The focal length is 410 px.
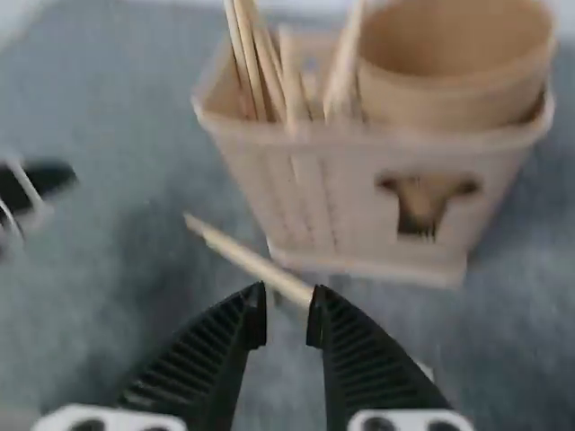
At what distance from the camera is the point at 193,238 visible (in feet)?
1.030

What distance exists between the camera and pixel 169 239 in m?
0.318

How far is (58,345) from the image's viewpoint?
0.983 feet

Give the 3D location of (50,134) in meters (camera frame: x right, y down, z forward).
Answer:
(-0.228, -0.076, 0.402)

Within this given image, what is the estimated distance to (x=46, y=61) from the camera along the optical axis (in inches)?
18.06

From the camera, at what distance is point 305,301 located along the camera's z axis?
27.1cm

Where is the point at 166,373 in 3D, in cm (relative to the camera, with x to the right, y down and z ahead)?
(-2.5, 3.4, 8.6)

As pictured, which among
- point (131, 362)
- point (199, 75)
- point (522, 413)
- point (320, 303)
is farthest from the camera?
point (199, 75)

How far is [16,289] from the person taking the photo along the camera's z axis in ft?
1.082

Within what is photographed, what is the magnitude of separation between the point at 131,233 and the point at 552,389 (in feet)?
0.987

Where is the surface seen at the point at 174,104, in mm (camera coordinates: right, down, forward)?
(-103, -101, 387)

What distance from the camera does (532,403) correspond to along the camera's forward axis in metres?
0.222

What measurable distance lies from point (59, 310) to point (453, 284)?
0.932 feet

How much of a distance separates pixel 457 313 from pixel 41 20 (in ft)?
1.833

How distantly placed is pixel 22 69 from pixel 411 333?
1.608 ft

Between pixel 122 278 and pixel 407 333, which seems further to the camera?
pixel 122 278

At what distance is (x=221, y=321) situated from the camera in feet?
0.348

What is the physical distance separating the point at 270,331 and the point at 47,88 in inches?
14.26

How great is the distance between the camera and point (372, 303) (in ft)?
0.865

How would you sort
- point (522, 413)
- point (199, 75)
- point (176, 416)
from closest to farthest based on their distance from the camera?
1. point (176, 416)
2. point (522, 413)
3. point (199, 75)

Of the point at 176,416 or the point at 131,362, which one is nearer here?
the point at 176,416

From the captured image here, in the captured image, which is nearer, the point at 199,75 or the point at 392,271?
the point at 392,271

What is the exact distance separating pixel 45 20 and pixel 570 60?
1.835 feet
